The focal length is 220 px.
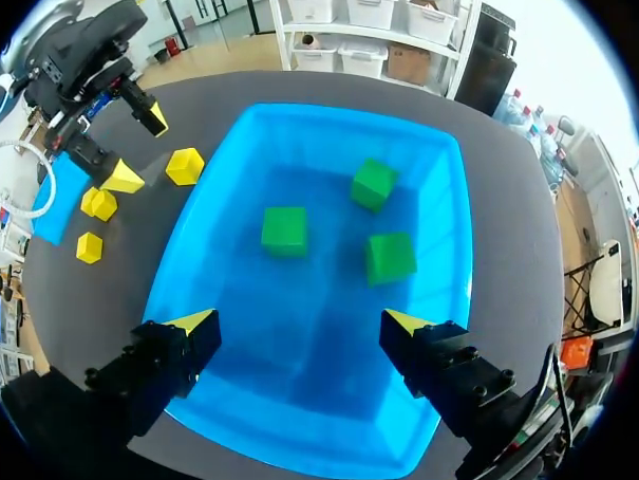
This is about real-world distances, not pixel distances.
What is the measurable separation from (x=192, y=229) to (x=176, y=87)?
445mm

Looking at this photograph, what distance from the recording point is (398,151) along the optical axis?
15.8cm

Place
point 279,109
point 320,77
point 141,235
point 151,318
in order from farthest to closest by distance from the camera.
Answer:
point 320,77 > point 141,235 > point 279,109 > point 151,318

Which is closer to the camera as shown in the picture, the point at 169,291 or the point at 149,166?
the point at 169,291

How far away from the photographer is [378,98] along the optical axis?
0.842 ft

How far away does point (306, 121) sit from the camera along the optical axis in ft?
0.507

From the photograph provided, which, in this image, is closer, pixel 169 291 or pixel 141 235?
pixel 169 291

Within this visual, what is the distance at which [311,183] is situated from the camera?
200mm

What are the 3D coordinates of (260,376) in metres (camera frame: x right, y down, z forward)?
(-0.044, 0.105, 0.144)

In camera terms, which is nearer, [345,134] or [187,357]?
[187,357]

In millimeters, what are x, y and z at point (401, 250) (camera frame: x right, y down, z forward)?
(54, 7, 141)

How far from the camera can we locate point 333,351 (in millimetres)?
151

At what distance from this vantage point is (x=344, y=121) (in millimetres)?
147

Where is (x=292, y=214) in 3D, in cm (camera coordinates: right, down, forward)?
(-1.9, -1.8, 15.5)

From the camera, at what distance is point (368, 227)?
0.183m

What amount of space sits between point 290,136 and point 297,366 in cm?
18.3

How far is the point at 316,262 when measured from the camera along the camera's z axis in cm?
17.5

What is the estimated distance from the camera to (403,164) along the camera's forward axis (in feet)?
0.552

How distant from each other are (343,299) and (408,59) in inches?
59.69

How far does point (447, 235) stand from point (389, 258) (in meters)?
0.042

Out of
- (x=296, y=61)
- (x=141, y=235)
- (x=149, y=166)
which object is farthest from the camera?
(x=296, y=61)

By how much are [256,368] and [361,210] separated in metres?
0.155

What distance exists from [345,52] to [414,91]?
1104 mm
